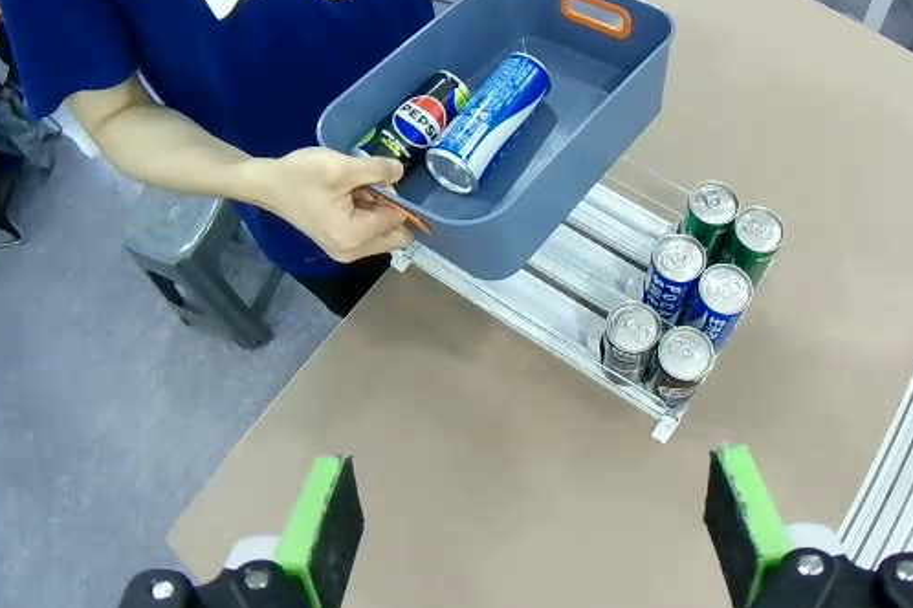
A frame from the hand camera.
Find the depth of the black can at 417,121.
54.0 centimeters
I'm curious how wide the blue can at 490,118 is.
4.5 centimeters
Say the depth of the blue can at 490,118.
53.4 centimeters
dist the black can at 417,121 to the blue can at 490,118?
6.2 centimeters
